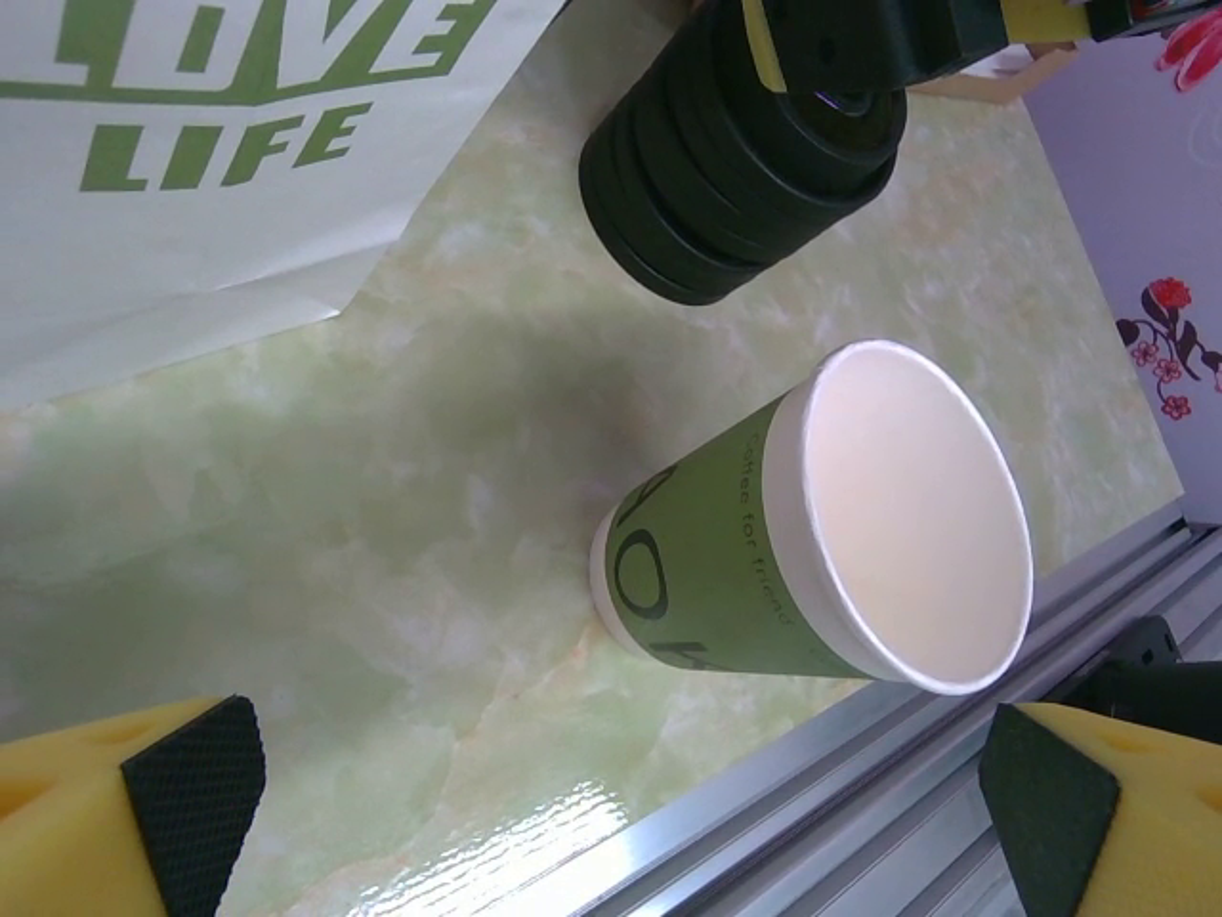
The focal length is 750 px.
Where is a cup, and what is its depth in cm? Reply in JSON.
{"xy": [825, 587], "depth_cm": 15.8}
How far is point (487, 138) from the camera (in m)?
0.283
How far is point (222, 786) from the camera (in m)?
0.086
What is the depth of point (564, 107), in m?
0.311
